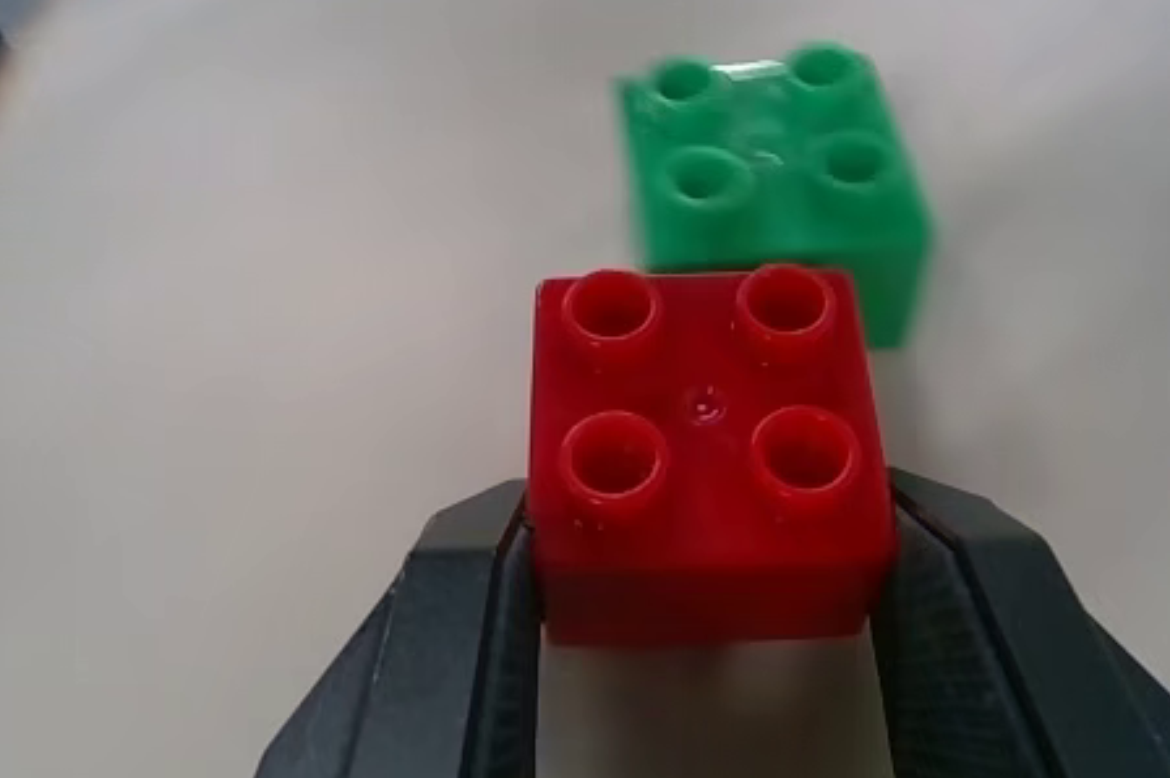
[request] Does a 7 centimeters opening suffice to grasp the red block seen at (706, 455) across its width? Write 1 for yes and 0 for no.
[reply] 1
